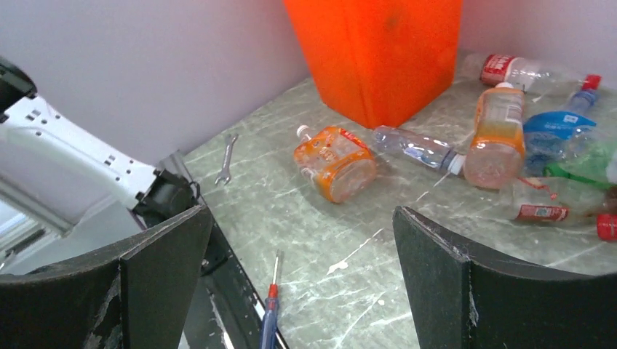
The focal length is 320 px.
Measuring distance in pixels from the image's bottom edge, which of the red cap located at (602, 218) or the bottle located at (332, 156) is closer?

The red cap

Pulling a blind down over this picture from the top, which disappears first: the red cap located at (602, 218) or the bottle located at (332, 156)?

The bottle

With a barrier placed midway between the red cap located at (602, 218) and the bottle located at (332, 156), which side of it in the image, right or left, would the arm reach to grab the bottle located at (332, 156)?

Left

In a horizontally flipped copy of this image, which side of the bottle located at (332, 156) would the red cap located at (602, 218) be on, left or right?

Left

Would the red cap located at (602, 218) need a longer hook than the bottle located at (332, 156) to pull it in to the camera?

No

